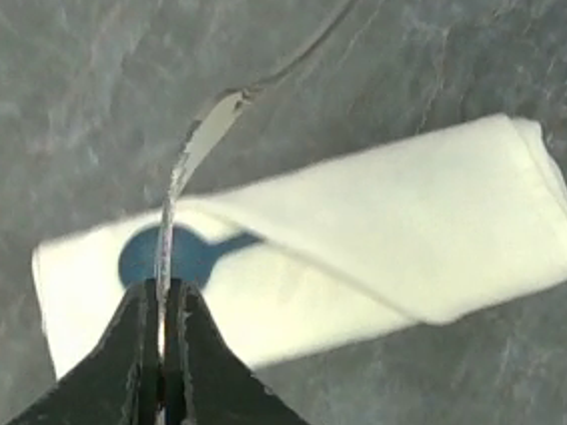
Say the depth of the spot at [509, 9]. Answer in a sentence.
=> The photo places the spot at [509, 9] at a depth of 41 cm.
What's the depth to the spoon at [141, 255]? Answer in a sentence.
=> The spoon at [141, 255] lies at roughly 38 cm from the camera.
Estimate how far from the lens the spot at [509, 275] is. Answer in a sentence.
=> Relative to the camera, the spot at [509, 275] sits at a depth of 35 cm.
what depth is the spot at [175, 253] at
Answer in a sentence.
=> The spot at [175, 253] has a depth from the camera of 38 cm.
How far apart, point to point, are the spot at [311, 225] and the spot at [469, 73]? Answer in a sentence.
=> A string stretched from the spot at [311, 225] to the spot at [469, 73] would measure 12 cm.
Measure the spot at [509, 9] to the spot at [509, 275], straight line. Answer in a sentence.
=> The distance of the spot at [509, 9] from the spot at [509, 275] is about 14 cm.
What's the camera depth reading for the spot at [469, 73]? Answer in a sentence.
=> The distance from the camera to the spot at [469, 73] is 41 cm.
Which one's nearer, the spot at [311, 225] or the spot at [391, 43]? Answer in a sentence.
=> Comparing the spot at [311, 225] and the spot at [391, 43], the smaller distance from the camera belongs to the spot at [311, 225].
